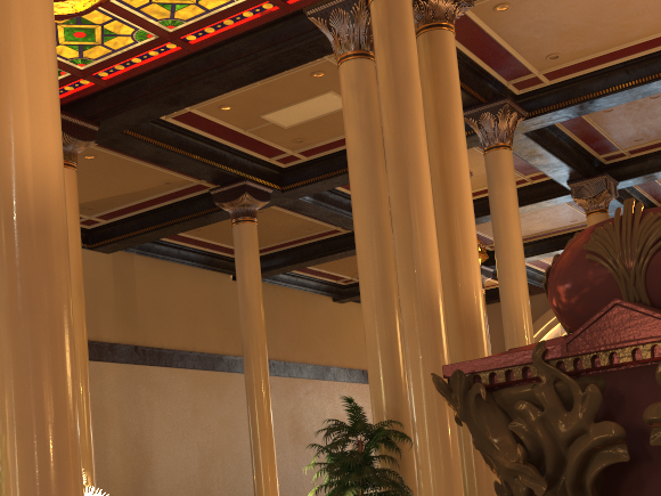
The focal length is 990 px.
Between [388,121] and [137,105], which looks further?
[137,105]

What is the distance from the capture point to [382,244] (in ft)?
29.8

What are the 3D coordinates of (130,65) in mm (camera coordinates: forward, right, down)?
(11197, -2177, -1935)

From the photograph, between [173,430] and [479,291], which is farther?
[173,430]

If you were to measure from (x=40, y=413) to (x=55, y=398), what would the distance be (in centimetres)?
9

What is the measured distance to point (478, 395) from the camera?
1.14 meters

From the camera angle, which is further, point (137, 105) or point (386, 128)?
point (137, 105)

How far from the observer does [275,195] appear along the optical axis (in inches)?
595

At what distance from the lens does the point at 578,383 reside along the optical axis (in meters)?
1.10

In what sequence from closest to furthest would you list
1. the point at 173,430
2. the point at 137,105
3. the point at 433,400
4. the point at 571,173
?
the point at 433,400 → the point at 137,105 → the point at 571,173 → the point at 173,430

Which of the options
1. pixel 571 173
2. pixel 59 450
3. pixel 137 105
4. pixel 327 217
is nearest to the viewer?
pixel 59 450

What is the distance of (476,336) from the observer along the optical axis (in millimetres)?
8418

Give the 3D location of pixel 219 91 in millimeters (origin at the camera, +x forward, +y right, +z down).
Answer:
(11355, -1240, -1693)

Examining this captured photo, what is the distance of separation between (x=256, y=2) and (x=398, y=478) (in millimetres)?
4902

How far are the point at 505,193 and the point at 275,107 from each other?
307 cm

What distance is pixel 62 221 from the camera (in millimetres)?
4604

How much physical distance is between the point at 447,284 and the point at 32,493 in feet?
16.5

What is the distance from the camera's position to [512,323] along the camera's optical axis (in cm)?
1183

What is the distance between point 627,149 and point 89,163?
8.07m

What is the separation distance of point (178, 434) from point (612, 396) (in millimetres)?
17249

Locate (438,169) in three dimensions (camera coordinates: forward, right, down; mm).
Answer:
(8830, 941, -677)

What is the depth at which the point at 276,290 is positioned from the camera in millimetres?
21450

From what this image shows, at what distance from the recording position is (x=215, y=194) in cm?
1450
